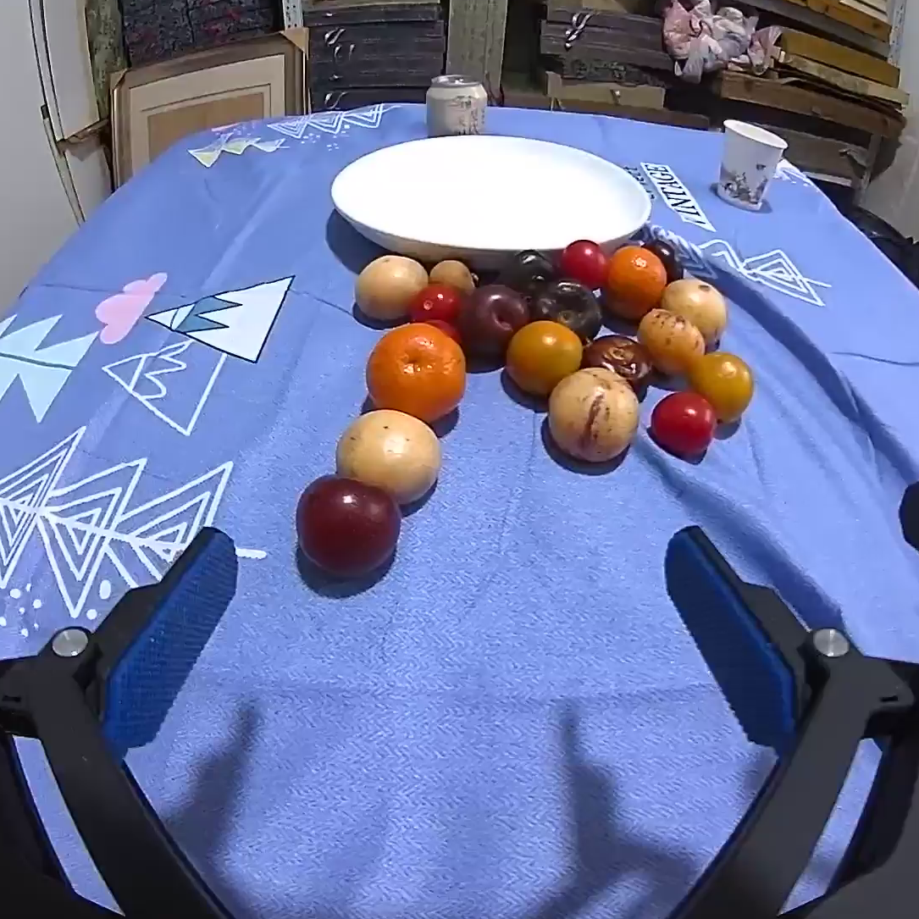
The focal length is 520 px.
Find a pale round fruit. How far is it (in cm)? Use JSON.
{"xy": [387, 455], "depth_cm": 20.7}
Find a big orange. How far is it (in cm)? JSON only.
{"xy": [415, 373], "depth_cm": 23.3}
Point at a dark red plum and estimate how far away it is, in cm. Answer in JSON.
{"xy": [347, 525], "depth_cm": 17.7}
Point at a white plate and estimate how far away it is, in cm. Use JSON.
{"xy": [489, 192], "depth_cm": 44.3}
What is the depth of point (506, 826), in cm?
12.4
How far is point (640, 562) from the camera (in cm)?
19.7
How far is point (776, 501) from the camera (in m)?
0.214
